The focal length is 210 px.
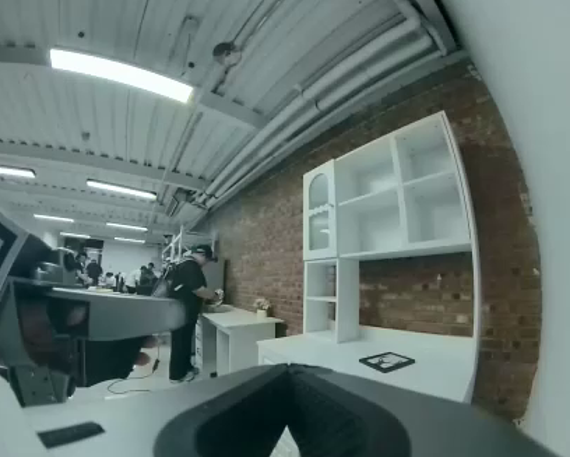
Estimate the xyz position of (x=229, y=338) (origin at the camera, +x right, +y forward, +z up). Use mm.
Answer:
(-475, 1606, -931)

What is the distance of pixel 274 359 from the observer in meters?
0.97

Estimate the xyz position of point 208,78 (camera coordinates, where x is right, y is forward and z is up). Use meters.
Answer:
(-0.690, 1.702, 1.391)

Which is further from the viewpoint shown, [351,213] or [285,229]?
[285,229]

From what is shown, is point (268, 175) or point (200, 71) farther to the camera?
point (268, 175)

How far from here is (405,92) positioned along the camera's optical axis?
1.36 metres

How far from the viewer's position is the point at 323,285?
4.794ft

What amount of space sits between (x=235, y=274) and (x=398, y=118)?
2.65 m

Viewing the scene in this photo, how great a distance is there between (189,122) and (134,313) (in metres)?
2.74

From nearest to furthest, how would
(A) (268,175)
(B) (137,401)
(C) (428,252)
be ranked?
1. (B) (137,401)
2. (C) (428,252)
3. (A) (268,175)

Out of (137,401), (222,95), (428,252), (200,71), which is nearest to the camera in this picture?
(137,401)

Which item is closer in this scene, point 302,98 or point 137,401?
point 137,401

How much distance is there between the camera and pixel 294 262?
2.01 meters

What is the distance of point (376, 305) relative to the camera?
1.27 meters

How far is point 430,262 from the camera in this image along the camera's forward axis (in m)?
1.07

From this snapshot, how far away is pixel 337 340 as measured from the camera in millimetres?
1099

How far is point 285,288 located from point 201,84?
215.3 centimetres

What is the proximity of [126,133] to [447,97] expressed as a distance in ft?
11.32

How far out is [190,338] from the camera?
1899mm

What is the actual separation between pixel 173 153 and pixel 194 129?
617 millimetres

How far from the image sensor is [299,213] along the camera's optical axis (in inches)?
81.86

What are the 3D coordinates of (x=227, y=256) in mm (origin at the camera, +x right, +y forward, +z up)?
(-917, 3231, -431)

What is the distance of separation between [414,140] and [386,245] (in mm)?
642
